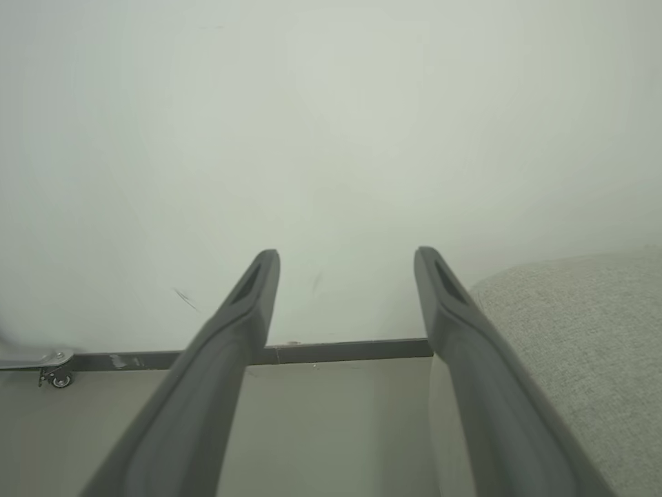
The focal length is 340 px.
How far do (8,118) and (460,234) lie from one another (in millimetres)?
794

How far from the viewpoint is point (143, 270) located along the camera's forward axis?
68.0 centimetres

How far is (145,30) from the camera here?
0.51 m

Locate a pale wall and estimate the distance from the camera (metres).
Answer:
[328,103], 0.531 metres

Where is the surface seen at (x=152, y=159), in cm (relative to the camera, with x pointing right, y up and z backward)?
(-29.7, 14.8, -58.7)

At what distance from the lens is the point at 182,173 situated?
594mm

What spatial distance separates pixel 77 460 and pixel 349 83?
30.95 inches

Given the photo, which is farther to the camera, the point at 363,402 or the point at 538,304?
the point at 363,402

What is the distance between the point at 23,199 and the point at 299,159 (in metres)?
0.53

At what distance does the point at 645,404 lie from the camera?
0.19 meters

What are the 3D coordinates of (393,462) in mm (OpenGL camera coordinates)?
(103, -348, -533)

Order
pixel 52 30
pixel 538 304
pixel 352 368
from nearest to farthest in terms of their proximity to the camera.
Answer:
pixel 538 304 < pixel 52 30 < pixel 352 368

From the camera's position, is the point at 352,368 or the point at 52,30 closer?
the point at 52,30

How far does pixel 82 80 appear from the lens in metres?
0.55

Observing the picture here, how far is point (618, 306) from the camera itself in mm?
258

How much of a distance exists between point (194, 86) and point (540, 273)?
52.9 centimetres

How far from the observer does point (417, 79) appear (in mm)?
507

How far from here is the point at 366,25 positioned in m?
0.48
